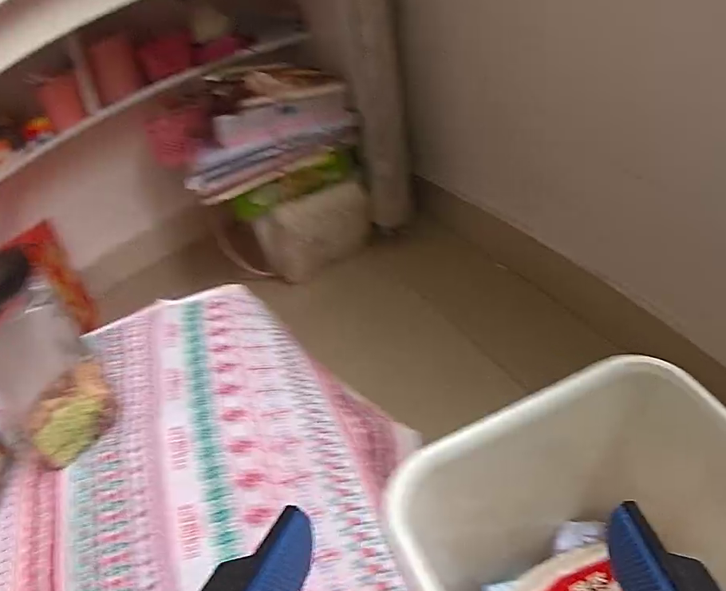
is point (372, 283) nearer to camera compared to point (507, 45) No.
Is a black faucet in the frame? No.
Locate a pink patterned cloth and estimate the distance from the camera (mm). (215, 419), 344 mm
